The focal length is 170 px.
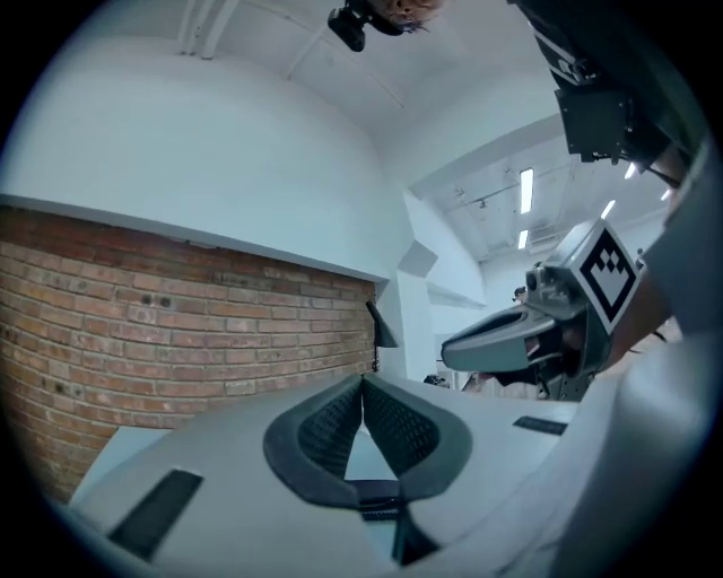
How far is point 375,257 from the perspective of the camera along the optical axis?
100.6 cm

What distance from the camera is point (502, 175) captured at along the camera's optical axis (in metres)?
1.99

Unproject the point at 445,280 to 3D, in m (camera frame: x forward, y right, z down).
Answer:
(1.834, 0.976, -0.075)

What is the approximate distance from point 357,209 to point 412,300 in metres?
0.68

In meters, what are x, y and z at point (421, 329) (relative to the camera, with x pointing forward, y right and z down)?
(1.091, 0.413, 0.284)

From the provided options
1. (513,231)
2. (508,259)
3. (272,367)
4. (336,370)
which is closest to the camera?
(272,367)

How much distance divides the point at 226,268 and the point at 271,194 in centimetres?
34.7

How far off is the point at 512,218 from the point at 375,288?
4.19m

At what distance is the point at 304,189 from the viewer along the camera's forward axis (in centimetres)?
73.6

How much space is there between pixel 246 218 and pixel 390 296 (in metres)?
0.84

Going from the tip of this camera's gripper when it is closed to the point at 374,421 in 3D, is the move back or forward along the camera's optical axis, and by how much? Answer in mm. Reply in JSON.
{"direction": "back", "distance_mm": 21}

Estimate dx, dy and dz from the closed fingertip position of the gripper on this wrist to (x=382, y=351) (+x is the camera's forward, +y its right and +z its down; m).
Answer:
(0.895, 0.127, 0.345)

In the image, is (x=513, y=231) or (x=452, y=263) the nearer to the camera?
(x=452, y=263)

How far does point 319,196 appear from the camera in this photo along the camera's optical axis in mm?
794

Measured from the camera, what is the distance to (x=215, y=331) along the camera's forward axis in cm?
48.4

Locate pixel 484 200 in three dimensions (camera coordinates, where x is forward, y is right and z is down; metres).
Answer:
(2.474, 2.216, -1.559)

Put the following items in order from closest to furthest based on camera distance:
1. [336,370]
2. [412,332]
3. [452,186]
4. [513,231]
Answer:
1. [336,370]
2. [412,332]
3. [452,186]
4. [513,231]

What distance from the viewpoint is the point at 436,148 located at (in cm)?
102.7

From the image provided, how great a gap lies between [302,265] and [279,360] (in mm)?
440

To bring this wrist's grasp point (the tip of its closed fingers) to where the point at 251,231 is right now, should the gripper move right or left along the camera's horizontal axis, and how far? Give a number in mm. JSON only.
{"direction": "left", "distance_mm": 394}

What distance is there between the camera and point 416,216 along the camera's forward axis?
1086 mm

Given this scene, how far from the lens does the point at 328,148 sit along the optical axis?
36.93 inches

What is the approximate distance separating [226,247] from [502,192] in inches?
152.09

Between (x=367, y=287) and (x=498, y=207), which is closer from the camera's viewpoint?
(x=367, y=287)

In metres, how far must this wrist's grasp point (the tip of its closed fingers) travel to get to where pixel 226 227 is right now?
0.63

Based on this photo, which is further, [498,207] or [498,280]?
[498,280]

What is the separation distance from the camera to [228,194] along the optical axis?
482 mm
